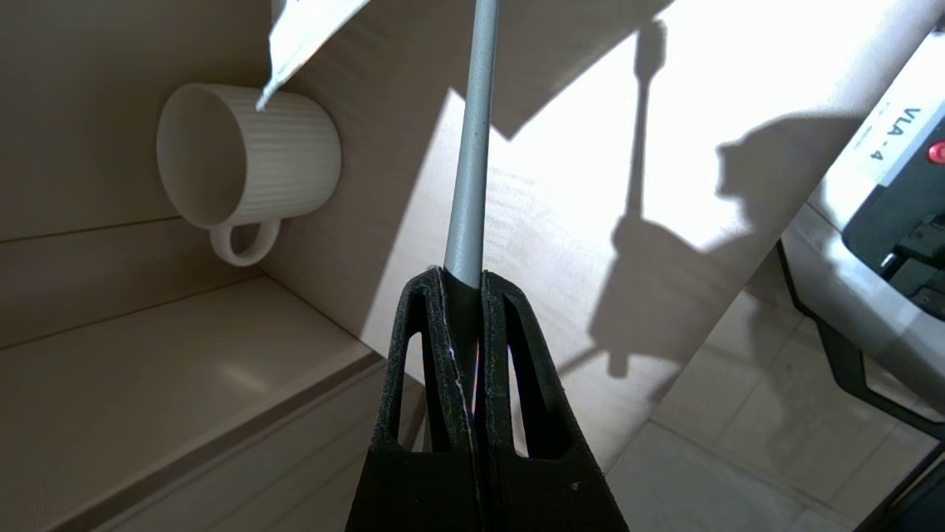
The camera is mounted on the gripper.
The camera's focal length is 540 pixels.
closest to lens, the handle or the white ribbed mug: The white ribbed mug.
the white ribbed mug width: 0.116 metres.
